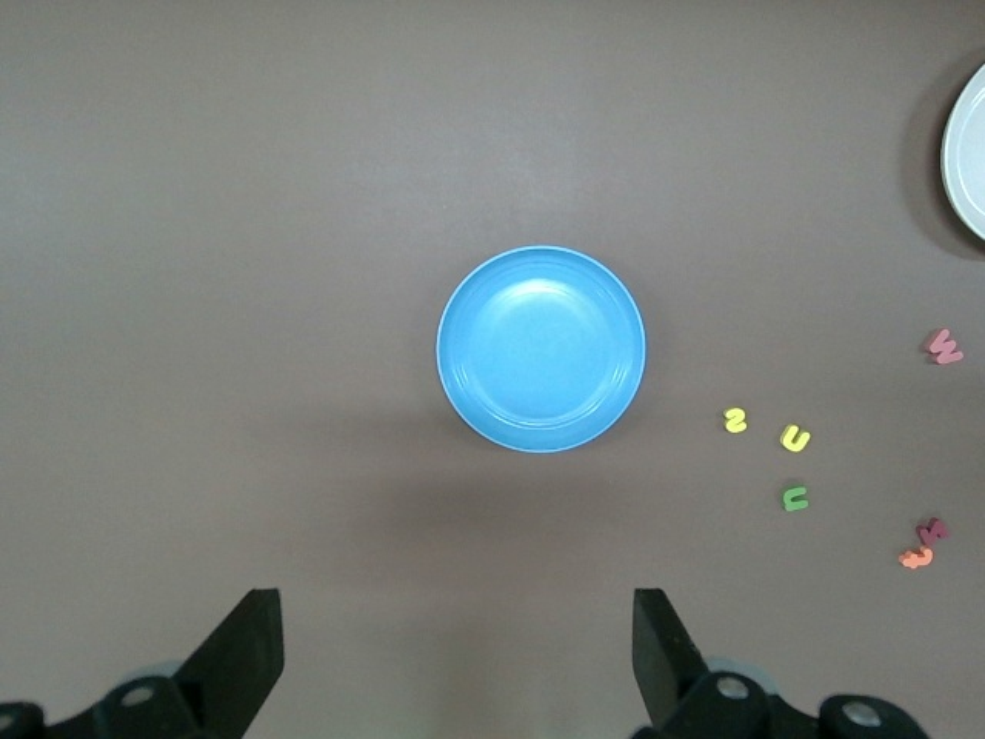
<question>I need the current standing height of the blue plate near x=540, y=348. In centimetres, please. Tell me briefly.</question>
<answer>It stands 2.1 centimeters high.</answer>
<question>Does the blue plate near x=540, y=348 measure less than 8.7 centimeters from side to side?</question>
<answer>No.</answer>
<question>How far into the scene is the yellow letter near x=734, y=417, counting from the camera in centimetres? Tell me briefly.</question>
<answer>It's roughly 59.6 centimeters from the lens.</answer>
